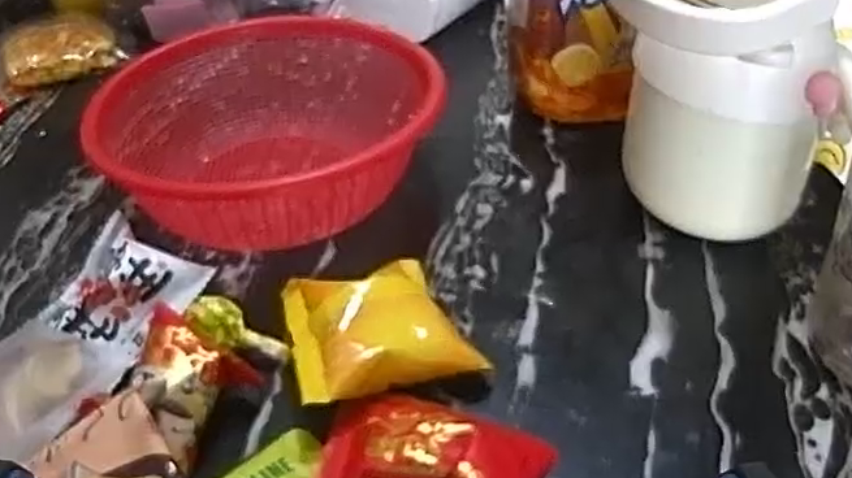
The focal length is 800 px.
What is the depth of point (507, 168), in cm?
42.9
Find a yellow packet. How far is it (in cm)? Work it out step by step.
Location: (373, 334)
Edges: (291, 345), (446, 315)
Size in the image = sqrt((446 - 291)^2 + (345 - 315)^2) = 158 px
True size ≈ 6.1 cm
Depth = focal length * true size / size in the image = 800 * 6.1 / 158 = 30.9 cm
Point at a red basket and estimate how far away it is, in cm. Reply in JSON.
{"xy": [250, 135], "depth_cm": 46.2}
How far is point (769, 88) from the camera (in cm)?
30.1
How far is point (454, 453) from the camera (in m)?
0.263
